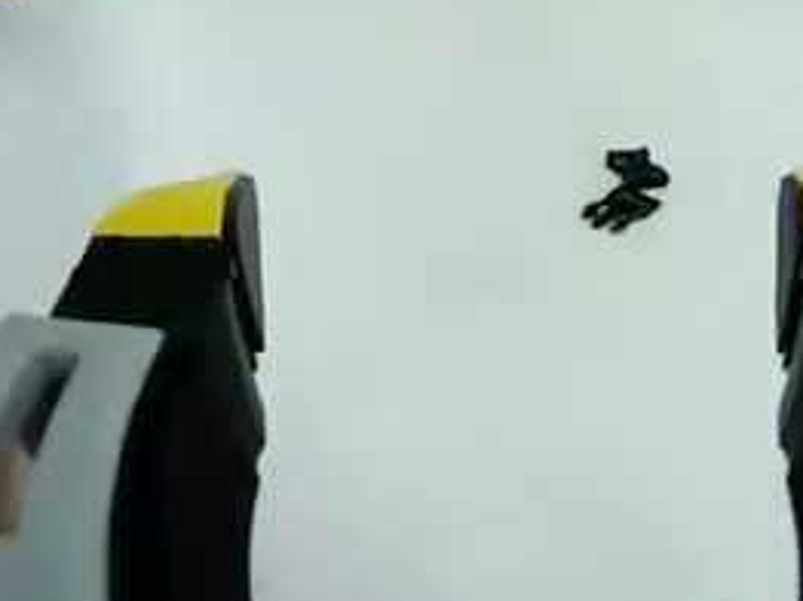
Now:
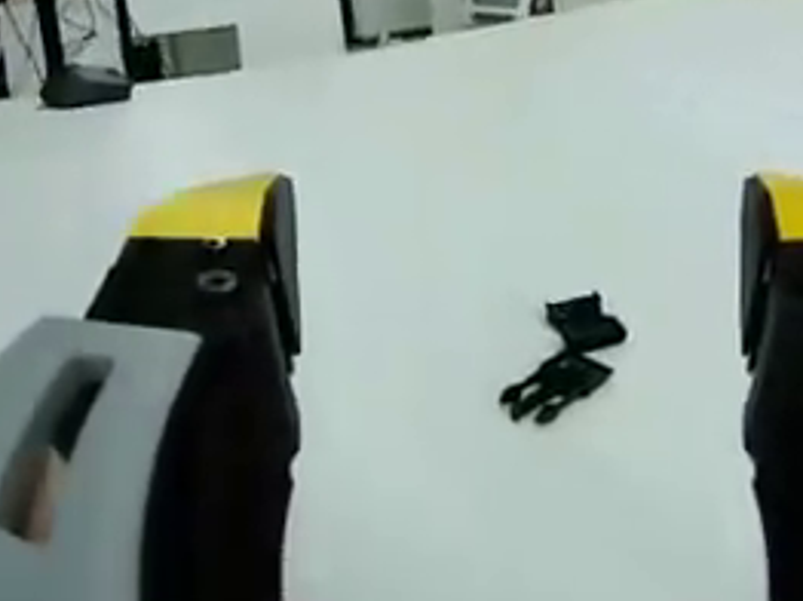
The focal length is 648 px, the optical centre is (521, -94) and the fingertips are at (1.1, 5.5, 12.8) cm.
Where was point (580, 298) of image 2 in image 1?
[633, 150]
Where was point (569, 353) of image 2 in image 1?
[627, 188]
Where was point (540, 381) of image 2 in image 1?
[608, 205]
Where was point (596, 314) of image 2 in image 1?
[646, 163]
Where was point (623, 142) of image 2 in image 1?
[642, 52]
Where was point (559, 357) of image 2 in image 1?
[620, 190]
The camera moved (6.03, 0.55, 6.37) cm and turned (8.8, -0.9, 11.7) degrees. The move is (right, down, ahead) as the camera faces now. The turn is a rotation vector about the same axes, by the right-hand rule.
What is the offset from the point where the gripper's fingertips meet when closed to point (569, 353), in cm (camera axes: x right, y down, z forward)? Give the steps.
Same point in image 1: (627, 188)
Lens distortion: too large to triangulate
Depth by eye ≈ 16.5 cm
Right of the camera ≈ 1.5 cm
Down from the camera ≈ 13.8 cm
Offset = (right, down, depth) - fingertips = (1.5, 13.8, 16.5) - (1.1, 5.5, 12.8) = (0.4, 8.3, 3.7) cm
Would the fingertips close on that exact spot? no
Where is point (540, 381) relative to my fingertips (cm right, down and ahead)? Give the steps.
Same point in image 1: (608, 205)
Lens distortion: too large to triangulate
Depth by eye ≈ 15.3 cm
Right of the camera ≈ 0.6 cm
Down from the camera ≈ 14.0 cm
Offset = (right, down, depth) - fingertips = (0.6, 14.0, 15.3) - (1.1, 5.5, 12.8) = (-0.5, 8.5, 2.5) cm
Would the fingertips close on that exact spot? no
